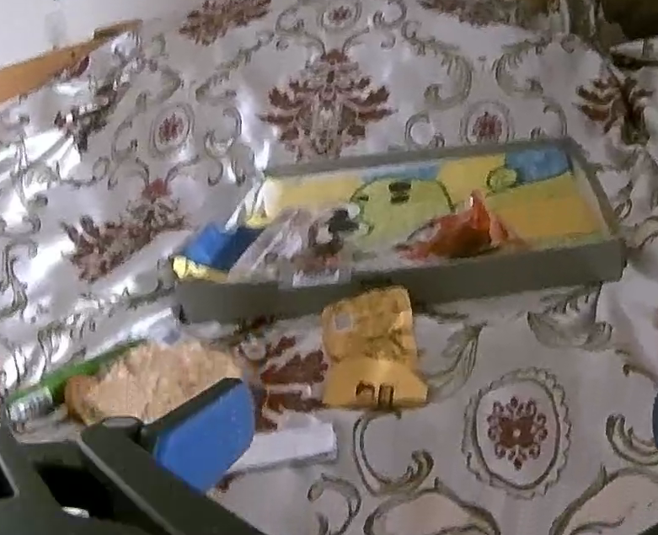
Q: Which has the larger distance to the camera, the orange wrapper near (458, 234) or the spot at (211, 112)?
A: spot at (211, 112)
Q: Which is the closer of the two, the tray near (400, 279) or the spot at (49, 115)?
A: tray near (400, 279)
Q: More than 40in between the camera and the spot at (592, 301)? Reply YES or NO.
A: NO
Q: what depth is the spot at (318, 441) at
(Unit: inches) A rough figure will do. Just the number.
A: 14
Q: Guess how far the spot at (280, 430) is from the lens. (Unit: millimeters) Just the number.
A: 360
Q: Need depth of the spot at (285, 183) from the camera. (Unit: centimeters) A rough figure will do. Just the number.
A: 70
